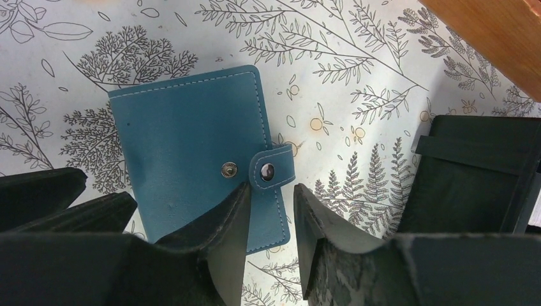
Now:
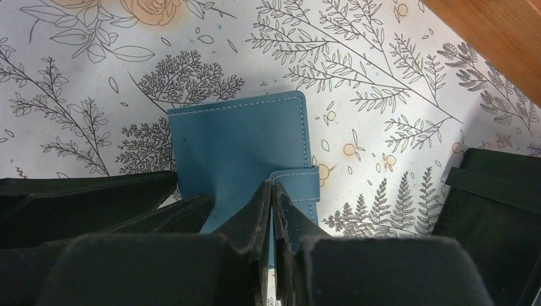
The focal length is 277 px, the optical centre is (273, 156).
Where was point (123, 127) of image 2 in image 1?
[65, 114]
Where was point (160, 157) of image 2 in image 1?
[112, 145]
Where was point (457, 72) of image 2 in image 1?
[419, 38]
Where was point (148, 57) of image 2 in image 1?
[86, 34]
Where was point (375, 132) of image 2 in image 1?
[341, 104]
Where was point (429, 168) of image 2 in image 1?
[399, 139]
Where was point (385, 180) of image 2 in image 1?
[355, 153]
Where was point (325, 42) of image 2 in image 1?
[281, 11]
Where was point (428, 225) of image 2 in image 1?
[402, 197]
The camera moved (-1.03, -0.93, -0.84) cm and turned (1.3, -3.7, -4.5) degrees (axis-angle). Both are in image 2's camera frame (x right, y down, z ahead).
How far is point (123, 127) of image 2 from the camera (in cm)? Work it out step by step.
In image 1: (65, 114)
Lens distortion: small
With the camera's turn undone = (65, 114) rotated by (-1.3, 3.7, 4.5) degrees = (96, 107)
Parallax in x = 96 - 123 = -27 px
Pixels from centre = 96 - 273 = -177 px
Depth = (focal length × move right - pixels from centre × move ahead) / parallax = (277 × (-1.03) - (-177) × (-0.84)) / (-27) = (-285.31 - 148.68) / (-27) = -433.99 / (-27) = 16.1 cm
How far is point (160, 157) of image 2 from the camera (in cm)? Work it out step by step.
In image 1: (112, 145)
Lens distortion: small
With the camera's turn undone = (112, 145) rotated by (-1.3, 3.7, 4.5) degrees = (136, 140)
Parallax in x = 136 - 160 = -24 px
Pixels from centre = 136 - 273 = -137 px
Depth = (focal length × move right - pixels from centre × move ahead) / parallax = (277 × (-1.03) - (-137) × (-0.84)) / (-24) = (-285.31 - 115.08) / (-24) = -400.39 / (-24) = 16.7 cm
